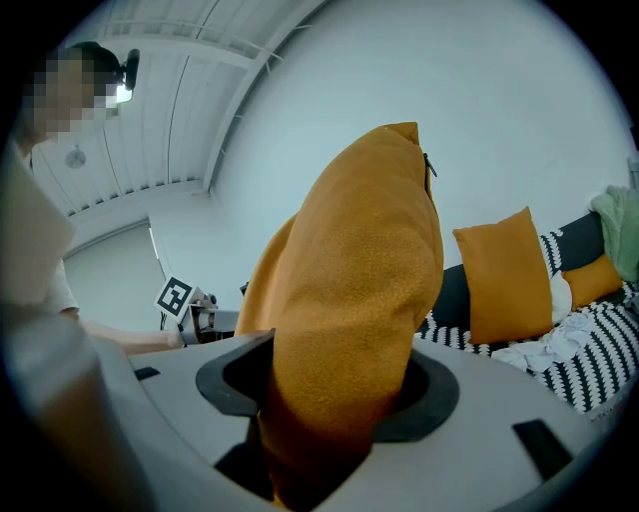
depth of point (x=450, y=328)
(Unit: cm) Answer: Roughly 59.1 centimetres.
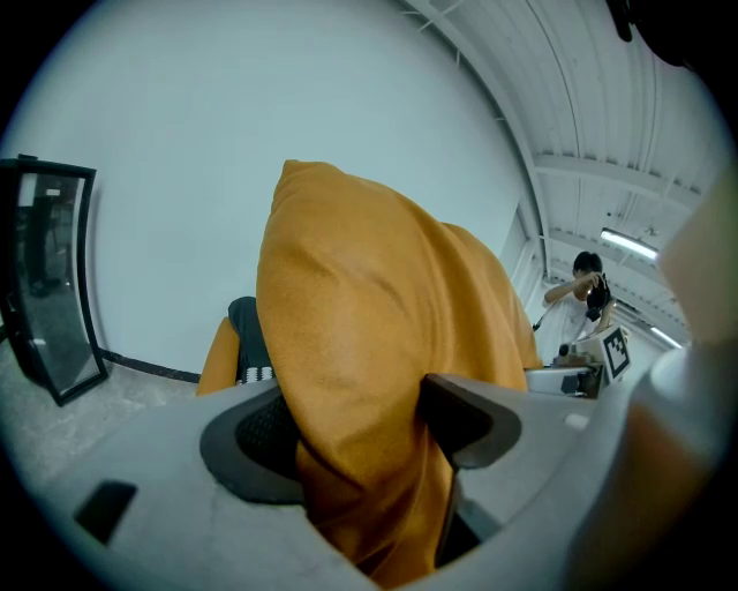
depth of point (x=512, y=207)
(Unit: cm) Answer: Roughly 161.3 centimetres.
